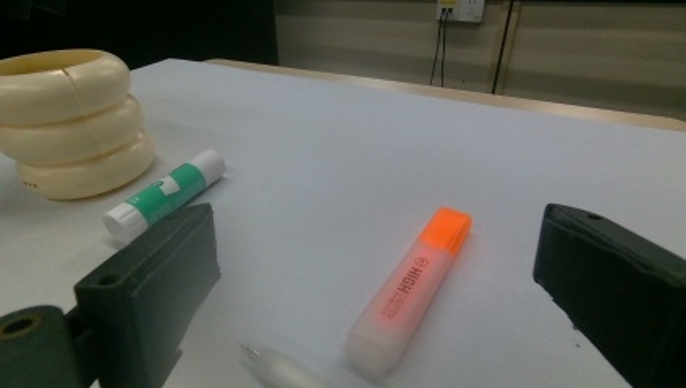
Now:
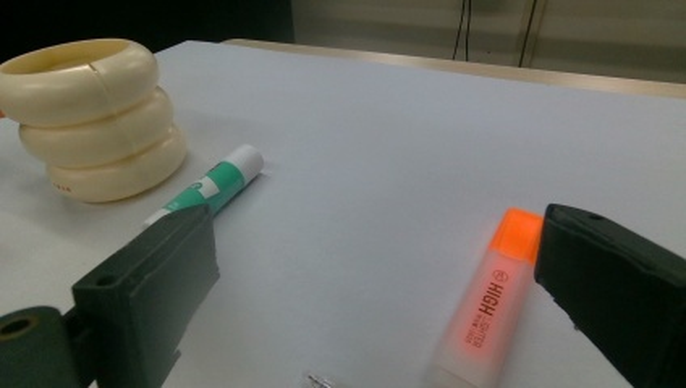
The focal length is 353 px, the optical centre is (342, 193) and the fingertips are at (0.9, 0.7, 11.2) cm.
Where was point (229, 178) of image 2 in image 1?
[190, 178]
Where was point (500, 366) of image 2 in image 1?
[410, 334]
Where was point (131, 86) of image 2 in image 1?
[103, 91]
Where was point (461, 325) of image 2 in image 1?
[380, 301]
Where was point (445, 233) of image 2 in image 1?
[383, 229]
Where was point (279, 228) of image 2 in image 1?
[233, 224]
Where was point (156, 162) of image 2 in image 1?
[123, 164]
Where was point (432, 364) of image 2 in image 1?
[350, 333]
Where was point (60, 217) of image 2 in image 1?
[25, 212]
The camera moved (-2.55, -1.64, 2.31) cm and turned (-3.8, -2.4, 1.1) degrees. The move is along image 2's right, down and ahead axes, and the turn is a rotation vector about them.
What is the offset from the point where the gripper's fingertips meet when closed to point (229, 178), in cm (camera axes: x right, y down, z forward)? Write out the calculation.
Match in image 1: (190, 178)
Lens distortion: small
Corrected for the turn = (190, 178) rotated by (3.8, 2.4, -1.1) degrees = (206, 158)
Parallax in x = 206 - 229 = -23 px
Pixels from centre = 206 - 342 = -136 px
Depth = (focal length * move right - pixels from centre * move ahead) / parallax = (353 * (-2.55) - (-136) * 2.31) / (-23) = (-900.15 - (-314.16)) / (-23) = -585.99 / (-23) = 25.5 cm
Right of the camera = (x - centre x) * depth / focal length = (229 - 342) * 25.5 / 353 = -8.2 cm
Down from the camera = (y - centre y) * depth / focal length = (178 - 193) * 25.5 / 353 = -1.1 cm
From the fingertips = (right, down, depth) - fingertips = (-8.2, -1.1, 25.5) - (0.9, 0.7, 11.2) = (-9.1, -1.8, 14.3) cm
If I closed now, would that point be between the fingertips? no
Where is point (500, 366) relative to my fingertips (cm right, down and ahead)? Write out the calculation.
Match in image 1: (410, 334)
Lens distortion: small
Corrected for the turn = (410, 334) rotated by (3.8, 2.4, -1.1) degrees = (426, 307)
Parallax in x = 426 - 500 = -74 px
Pixels from centre = 426 - 342 = 84 px
Depth = (focal length * move right - pixels from centre * move ahead) / parallax = (353 * (-2.55) - 84 * 2.31) / (-74) = (-900.15 - 194.04) / (-74) = -1094.19 / (-74) = 14.8 cm
Right of the camera: about 6.7 cm
Down from the camera: about 7.3 cm
From the fingertips = (right, down, depth) - fingertips = (6.7, 7.3, 14.8) - (0.9, 0.7, 11.2) = (5.8, 6.6, 3.6) cm
If I closed now, would that point be between the fingertips? no
